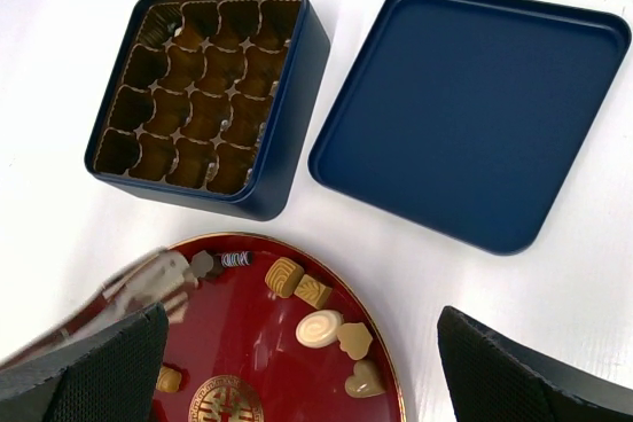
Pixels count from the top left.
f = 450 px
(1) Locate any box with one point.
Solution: (298, 115)
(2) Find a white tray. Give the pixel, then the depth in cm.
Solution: This photo doesn't show any white tray.
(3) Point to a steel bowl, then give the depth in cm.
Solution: I can't see the steel bowl here.
